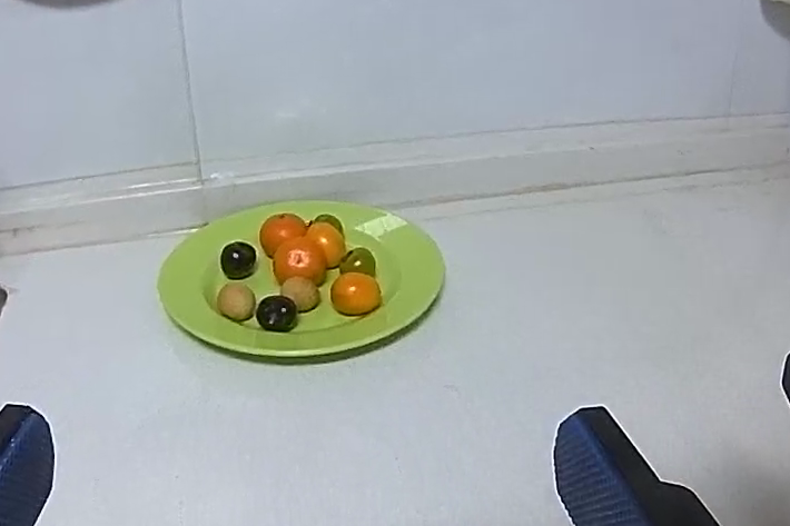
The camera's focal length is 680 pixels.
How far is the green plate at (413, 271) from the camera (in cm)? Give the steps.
Real size: about 22.0 cm
Edge pixels: (158, 280), (443, 280)
Apparent size = 443 - 158 = 285 px
Distance from the camera = focal length * real size / apparent size = 680 * 22.0 / 285 = 52.5 cm
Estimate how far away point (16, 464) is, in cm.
9.6
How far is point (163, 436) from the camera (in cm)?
40.0
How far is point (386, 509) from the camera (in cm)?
33.9
